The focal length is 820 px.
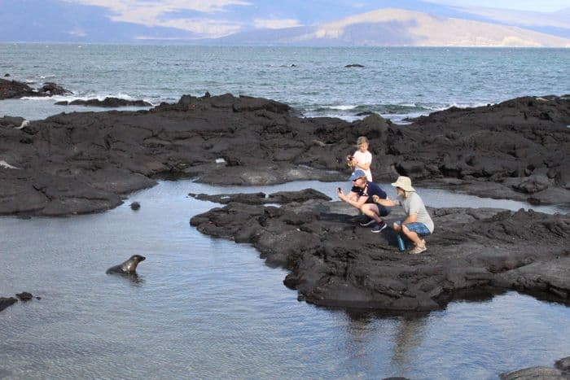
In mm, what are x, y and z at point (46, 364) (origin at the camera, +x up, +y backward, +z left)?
(-2093, -9867, 2870)

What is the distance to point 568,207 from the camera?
62.7ft

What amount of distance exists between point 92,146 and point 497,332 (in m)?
17.3

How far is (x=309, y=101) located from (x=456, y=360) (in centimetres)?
4439

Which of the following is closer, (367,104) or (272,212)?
(272,212)

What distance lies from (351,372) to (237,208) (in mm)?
8024

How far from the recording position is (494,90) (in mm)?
64750

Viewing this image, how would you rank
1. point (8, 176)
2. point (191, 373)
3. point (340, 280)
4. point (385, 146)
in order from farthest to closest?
point (385, 146), point (8, 176), point (340, 280), point (191, 373)

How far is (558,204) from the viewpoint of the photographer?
63.7ft

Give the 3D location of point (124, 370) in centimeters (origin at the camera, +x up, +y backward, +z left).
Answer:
(-213, -969, 190)

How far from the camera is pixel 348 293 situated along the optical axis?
1220 centimetres

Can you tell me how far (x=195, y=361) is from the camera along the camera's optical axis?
9984 millimetres

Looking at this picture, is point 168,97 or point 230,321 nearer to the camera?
point 230,321

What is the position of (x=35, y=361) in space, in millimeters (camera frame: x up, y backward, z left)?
(-2077, -9930, 3017)

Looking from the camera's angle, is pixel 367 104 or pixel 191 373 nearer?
pixel 191 373

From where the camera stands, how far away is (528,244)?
14.3 metres

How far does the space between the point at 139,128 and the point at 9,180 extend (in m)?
9.55

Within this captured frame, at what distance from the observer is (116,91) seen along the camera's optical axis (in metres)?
59.6

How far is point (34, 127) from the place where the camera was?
28.3 meters

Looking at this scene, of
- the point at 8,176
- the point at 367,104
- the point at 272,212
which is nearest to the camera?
the point at 272,212

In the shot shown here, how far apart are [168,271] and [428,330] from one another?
185 inches

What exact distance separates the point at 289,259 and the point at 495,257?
137 inches

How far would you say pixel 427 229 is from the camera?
1362 cm
